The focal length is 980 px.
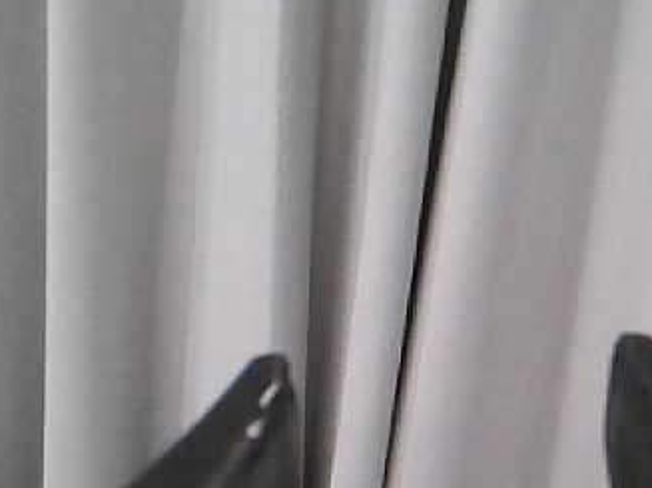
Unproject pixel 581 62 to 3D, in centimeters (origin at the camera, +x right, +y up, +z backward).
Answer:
(16.7, 11.9, -62.5)

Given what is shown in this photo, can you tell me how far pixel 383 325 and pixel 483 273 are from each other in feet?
0.248

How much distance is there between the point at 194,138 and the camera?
2.217 feet

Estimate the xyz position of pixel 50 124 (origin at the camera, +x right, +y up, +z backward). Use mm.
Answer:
(-175, 78, -654)

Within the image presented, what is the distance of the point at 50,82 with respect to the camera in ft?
2.119

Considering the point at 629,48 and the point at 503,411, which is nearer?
the point at 629,48

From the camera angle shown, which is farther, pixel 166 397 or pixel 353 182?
pixel 166 397

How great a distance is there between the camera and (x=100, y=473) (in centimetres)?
74.7

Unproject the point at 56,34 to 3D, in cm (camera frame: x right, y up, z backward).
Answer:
(-16.9, 13.3, -63.7)

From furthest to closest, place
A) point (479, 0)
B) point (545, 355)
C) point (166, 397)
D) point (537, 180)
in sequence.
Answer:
point (166, 397) > point (545, 355) > point (537, 180) > point (479, 0)

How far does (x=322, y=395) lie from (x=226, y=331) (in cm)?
8.2

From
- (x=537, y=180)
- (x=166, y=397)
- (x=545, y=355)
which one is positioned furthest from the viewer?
(x=166, y=397)

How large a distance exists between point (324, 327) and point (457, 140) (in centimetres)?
16.6

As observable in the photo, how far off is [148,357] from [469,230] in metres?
0.256

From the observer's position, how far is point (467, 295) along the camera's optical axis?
653 mm

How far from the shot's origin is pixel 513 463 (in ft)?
2.338

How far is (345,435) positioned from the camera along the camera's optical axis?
2.280 ft

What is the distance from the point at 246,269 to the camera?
0.670 metres

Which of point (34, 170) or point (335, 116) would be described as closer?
point (335, 116)

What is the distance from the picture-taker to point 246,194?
2.152ft

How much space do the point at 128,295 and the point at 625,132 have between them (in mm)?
361

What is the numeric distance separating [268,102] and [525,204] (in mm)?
182

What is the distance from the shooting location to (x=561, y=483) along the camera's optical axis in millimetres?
726
